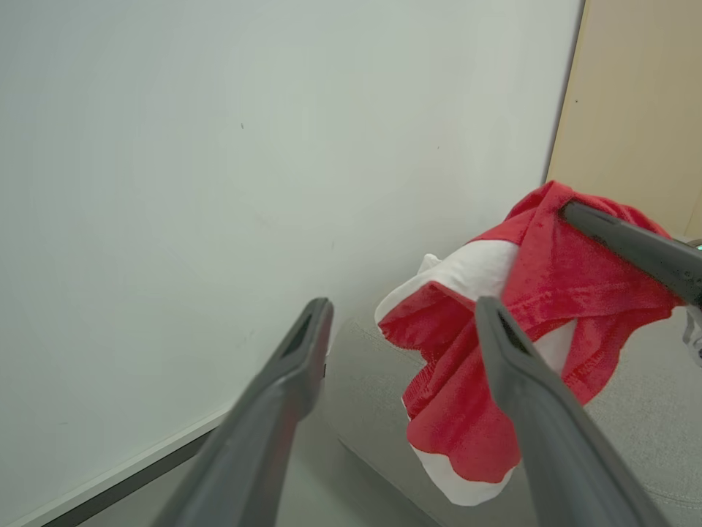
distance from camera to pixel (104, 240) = 489mm.
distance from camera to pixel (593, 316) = 176mm.
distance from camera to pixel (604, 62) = 1108mm.
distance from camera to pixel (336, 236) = 769mm.
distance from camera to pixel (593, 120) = 1185mm.
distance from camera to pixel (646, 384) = 385mm.
